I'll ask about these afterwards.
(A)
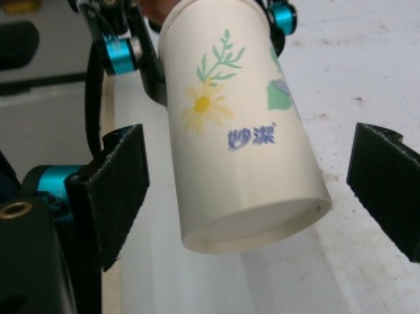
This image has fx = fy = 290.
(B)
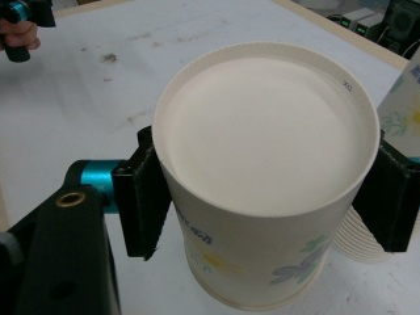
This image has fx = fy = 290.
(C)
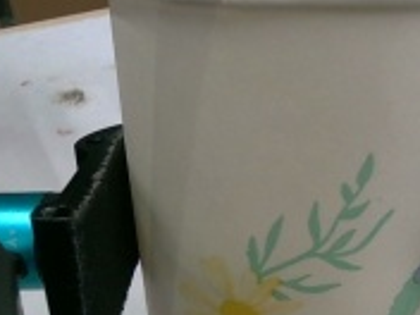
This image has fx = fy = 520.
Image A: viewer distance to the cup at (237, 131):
3.0 in
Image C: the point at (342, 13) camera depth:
2.3 in
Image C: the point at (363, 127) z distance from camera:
2.5 in
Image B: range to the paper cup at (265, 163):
3.0 in
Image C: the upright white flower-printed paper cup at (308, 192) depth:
2.7 in
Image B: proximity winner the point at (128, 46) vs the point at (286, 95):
the point at (286, 95)
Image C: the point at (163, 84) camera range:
2.8 in
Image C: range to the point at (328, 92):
2.5 in
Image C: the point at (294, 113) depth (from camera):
2.5 in
